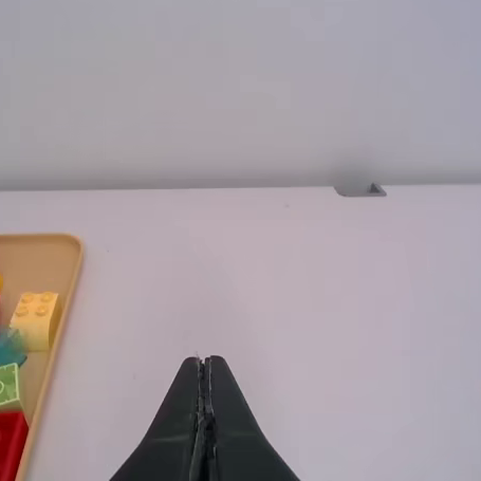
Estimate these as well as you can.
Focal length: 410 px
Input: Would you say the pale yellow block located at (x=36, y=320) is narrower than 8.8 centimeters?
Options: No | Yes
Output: Yes
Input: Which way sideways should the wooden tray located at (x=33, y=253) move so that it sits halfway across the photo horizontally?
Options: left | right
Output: right
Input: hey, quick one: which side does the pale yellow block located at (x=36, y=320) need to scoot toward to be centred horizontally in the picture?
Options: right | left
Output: right
